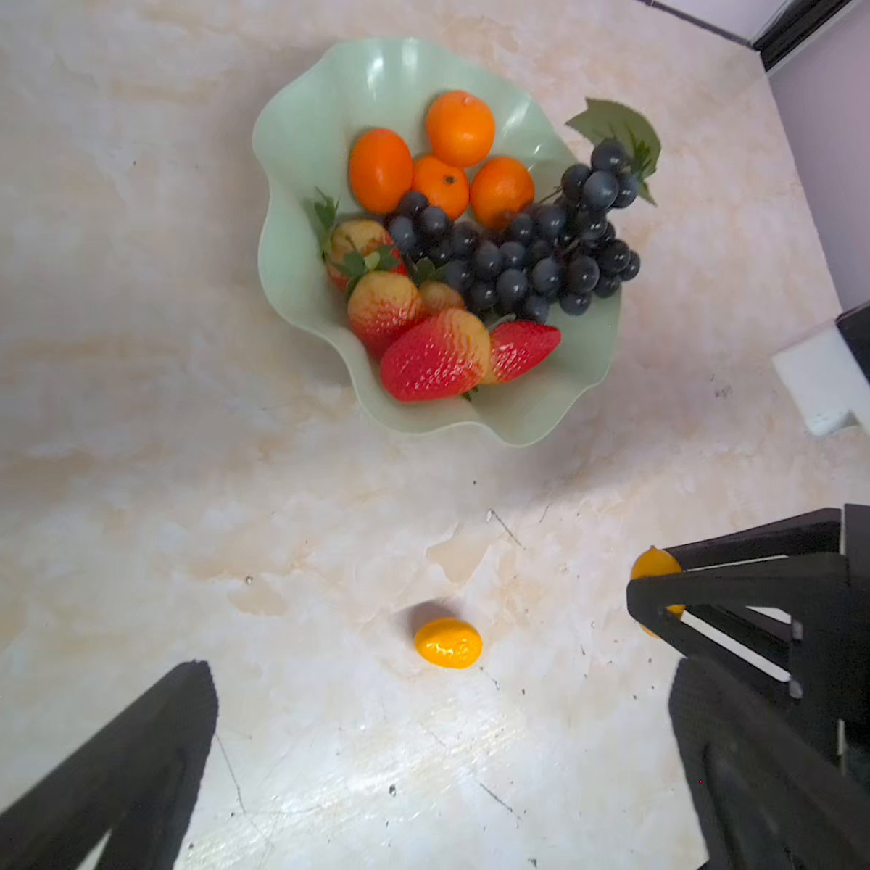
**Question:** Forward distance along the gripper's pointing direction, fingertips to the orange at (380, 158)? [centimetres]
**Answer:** 25.2

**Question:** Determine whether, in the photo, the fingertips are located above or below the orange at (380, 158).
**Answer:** below

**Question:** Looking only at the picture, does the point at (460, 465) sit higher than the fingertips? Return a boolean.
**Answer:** true

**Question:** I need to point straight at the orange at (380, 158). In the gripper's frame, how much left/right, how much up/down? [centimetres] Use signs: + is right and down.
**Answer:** [-3.0, -8.5]

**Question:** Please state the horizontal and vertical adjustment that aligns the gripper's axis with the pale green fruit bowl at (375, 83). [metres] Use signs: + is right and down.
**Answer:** [-0.033, -0.121]

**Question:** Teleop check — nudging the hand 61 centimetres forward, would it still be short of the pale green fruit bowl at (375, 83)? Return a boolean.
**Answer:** false

